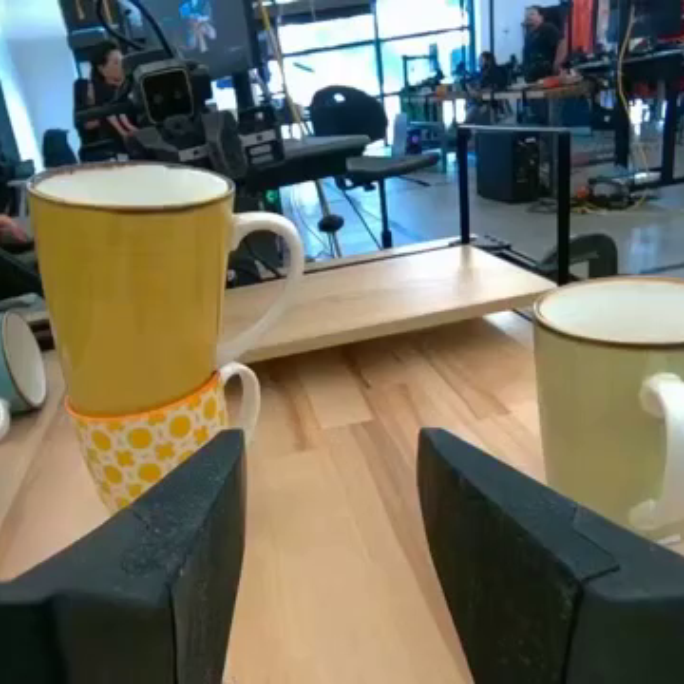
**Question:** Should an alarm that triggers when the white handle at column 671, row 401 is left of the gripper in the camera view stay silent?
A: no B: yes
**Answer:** B

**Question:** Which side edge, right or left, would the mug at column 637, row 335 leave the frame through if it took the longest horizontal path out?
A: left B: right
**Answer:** A

